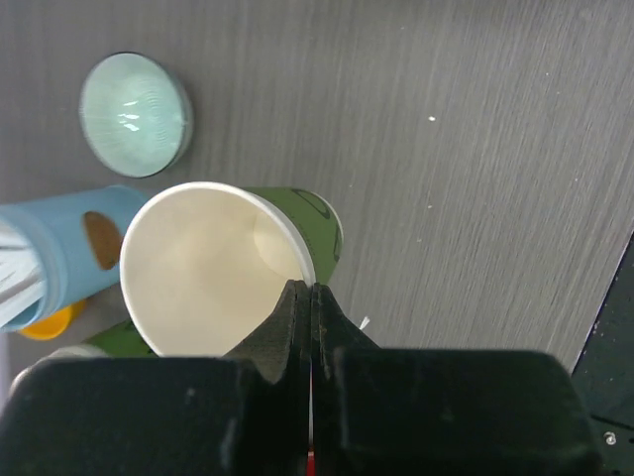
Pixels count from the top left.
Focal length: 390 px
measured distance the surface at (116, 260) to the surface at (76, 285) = 5 cm
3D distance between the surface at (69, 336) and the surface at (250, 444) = 60 cm
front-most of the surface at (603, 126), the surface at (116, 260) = the surface at (603, 126)
